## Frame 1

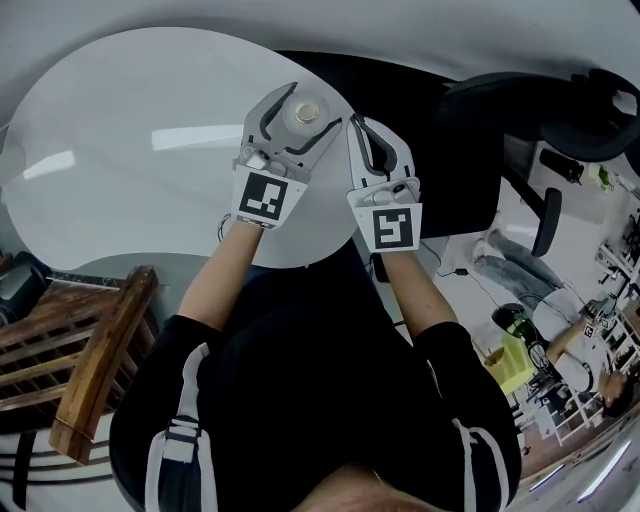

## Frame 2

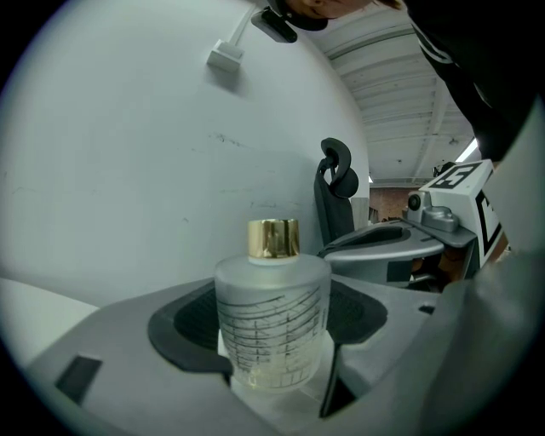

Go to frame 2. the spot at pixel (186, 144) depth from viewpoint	0.189 meters.
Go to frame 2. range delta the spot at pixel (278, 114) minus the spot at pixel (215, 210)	0.095 meters.
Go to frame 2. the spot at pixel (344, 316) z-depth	0.058 meters.
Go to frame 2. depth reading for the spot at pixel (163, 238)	0.176 meters.
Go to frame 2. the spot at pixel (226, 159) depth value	0.246 meters.
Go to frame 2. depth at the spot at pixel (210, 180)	0.229 meters.
